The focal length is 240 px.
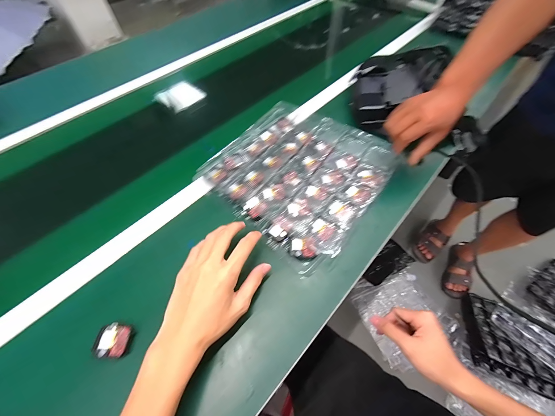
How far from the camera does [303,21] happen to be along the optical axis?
3.830 ft

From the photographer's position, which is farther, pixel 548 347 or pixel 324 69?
pixel 324 69

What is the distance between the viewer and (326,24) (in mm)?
1197

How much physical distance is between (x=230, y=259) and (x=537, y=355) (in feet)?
3.89

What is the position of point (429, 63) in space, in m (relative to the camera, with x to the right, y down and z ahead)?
(0.319, -0.301, 0.500)

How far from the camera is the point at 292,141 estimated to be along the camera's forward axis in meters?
0.51

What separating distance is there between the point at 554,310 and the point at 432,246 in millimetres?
455

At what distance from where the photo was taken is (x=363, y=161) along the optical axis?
458 mm

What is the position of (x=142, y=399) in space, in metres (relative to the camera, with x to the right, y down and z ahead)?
(-0.134, 0.190, 0.237)

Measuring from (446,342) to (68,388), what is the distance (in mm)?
544

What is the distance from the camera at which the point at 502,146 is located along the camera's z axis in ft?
2.56

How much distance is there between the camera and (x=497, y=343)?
2.763ft

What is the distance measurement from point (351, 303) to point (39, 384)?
89.6 centimetres

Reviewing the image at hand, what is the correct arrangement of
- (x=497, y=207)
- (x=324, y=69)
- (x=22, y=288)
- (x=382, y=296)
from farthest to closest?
(x=324, y=69), (x=382, y=296), (x=497, y=207), (x=22, y=288)

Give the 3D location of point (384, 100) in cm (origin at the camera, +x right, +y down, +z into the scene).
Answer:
(23.0, -23.2, 51.5)

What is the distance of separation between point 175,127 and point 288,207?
2538 millimetres

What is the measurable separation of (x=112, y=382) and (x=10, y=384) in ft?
0.40

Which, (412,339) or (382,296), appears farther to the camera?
(382,296)

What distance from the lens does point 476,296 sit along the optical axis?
963 mm

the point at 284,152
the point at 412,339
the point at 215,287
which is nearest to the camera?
the point at 215,287

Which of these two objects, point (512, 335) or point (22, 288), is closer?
point (22, 288)

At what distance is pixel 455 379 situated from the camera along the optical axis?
336 millimetres

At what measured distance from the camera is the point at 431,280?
103.3 centimetres
